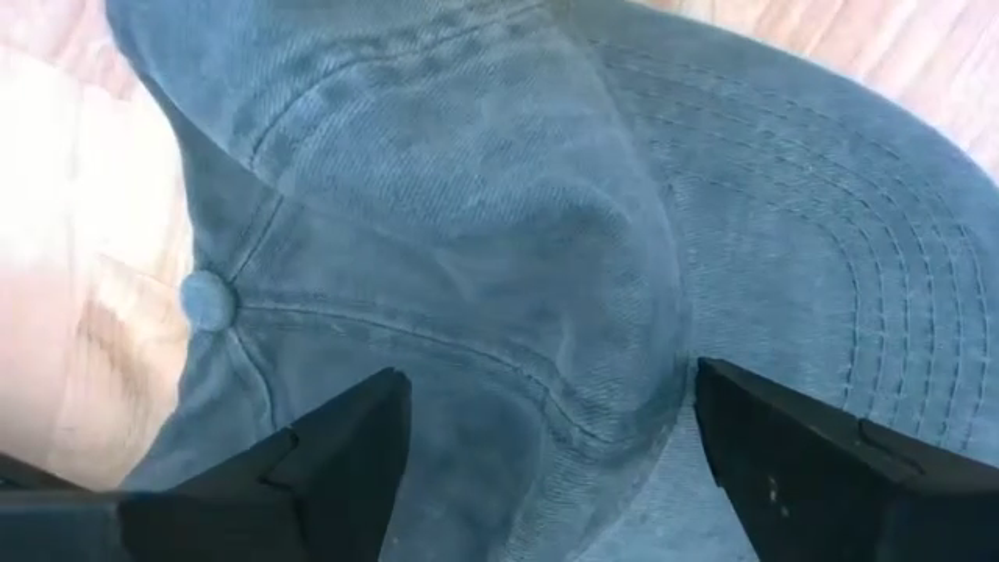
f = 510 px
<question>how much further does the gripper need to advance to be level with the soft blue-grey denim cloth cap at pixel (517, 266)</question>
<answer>13mm</answer>
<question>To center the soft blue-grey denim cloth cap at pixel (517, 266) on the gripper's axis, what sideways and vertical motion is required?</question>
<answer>left by 7mm, then up by 20mm</answer>
